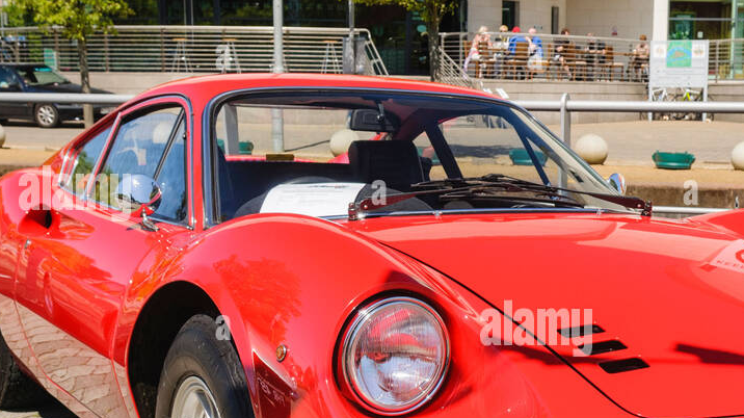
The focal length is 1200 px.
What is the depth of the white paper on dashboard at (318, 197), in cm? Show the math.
Opposite edges: (263, 199), (355, 199)
True span ≈ 28.0 cm
Apparent span = 355 - 263 = 92 px
Depth = focal length · true span / apparent span = 1200 · 28.0 / 92 = 365.2 cm
